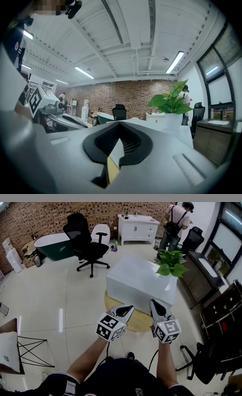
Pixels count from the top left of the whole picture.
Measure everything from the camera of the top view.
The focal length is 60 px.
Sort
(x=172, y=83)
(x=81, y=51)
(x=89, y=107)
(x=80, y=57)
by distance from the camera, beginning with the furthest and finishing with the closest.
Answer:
1. (x=89, y=107)
2. (x=172, y=83)
3. (x=80, y=57)
4. (x=81, y=51)

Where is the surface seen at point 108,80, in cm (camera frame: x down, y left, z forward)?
(-94.9, 75.6, 341.4)

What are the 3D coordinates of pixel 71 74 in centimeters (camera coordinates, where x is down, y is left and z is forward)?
(-148.6, 356.7, 320.7)

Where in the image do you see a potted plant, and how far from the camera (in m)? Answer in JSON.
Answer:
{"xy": [170, 102], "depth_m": 0.229}

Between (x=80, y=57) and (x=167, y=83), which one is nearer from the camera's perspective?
(x=80, y=57)

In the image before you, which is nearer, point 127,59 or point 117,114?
point 117,114

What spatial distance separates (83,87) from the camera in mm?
4032

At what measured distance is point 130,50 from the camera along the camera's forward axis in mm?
1688

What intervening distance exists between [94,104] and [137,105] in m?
2.639

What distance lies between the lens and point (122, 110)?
1859 millimetres

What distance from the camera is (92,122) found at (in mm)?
2688

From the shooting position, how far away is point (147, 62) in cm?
216.4

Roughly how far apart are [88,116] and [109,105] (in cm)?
169.9

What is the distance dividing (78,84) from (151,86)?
5376 millimetres

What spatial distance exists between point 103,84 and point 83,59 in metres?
1.824

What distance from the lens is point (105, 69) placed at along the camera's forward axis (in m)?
2.891

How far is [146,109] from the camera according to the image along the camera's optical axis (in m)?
2.494

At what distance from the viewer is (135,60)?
207.5 cm
